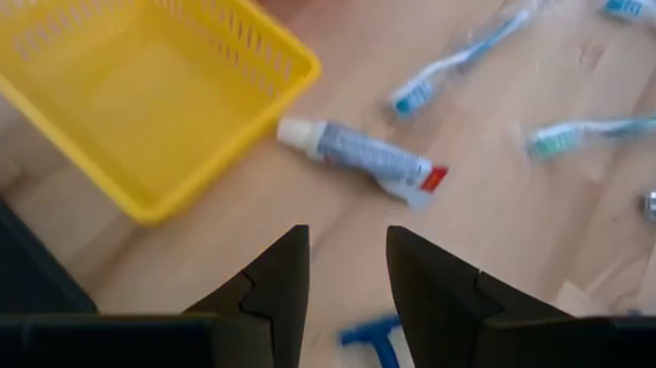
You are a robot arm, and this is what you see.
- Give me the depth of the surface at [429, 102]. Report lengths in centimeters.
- Depth: 26.4 cm.
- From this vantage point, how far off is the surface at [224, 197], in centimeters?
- I'd estimate 21.2 cm.
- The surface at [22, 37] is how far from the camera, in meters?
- Somewhere near 0.199 m.
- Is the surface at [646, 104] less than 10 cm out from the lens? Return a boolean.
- False
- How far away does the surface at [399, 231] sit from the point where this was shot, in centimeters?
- The camera is 10.1 cm from the surface at [399, 231].
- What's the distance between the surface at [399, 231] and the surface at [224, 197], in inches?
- Close to 5.4 in.
